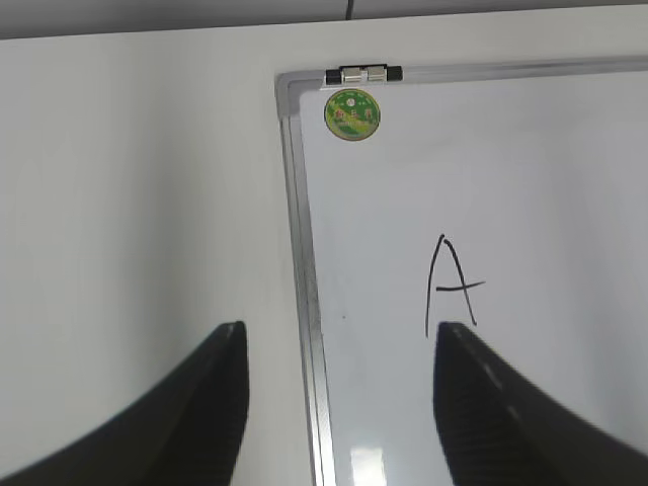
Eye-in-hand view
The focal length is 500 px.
The depth of the spot at (159, 77) is 47.3 centimeters.
Between the spot at (56, 212) and the spot at (473, 379), the one closer to the camera is the spot at (473, 379).
The spot at (311, 384) lies at a distance from the spot at (159, 77) of about 31.4 centimeters.
The distance between the lens and the spot at (591, 461) is 6.7 centimeters.
A straight line from the spot at (112, 407) to the spot at (591, 461) would be 41.1 centimeters long.
The 3D distance between the spot at (473, 379) and the spot at (458, 246) comes to 37.4 centimeters.
